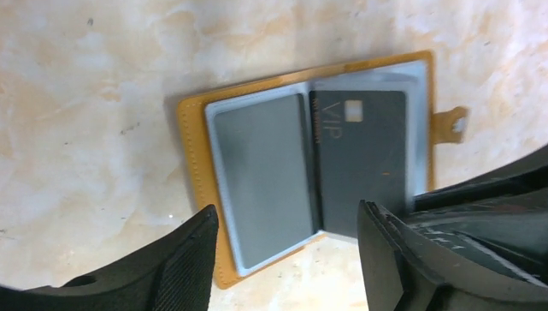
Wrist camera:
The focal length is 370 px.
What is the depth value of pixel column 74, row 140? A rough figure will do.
about 16 cm
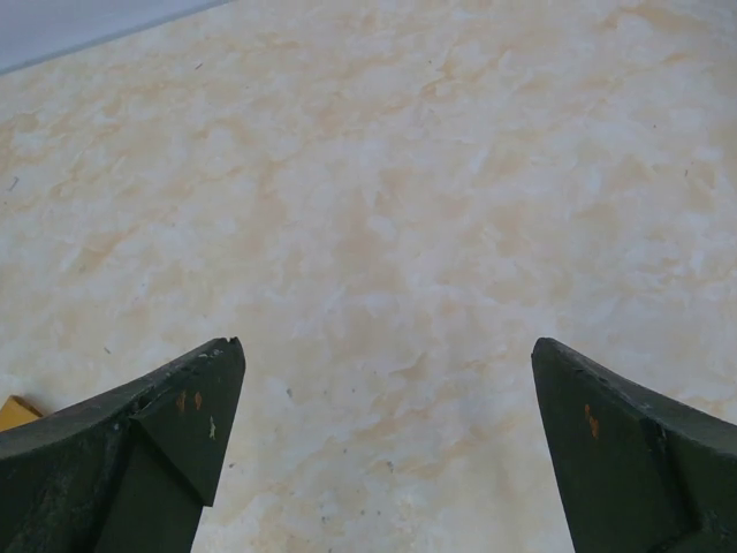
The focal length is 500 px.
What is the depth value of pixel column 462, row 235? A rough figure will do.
about 35 cm
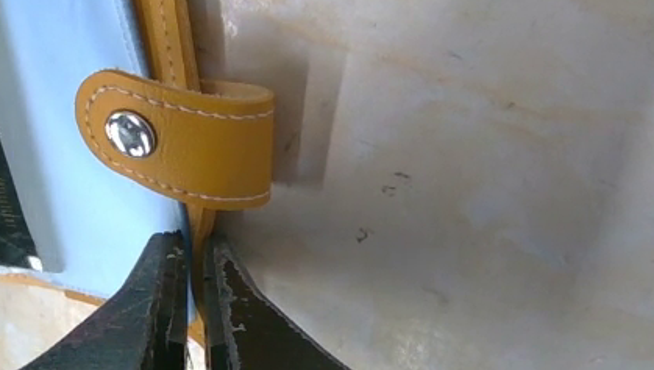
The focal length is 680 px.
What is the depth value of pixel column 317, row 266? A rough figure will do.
about 14 cm
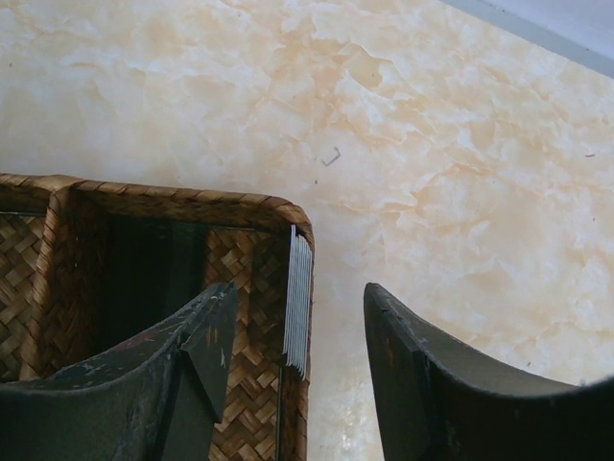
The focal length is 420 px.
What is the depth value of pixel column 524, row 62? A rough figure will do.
about 33 cm
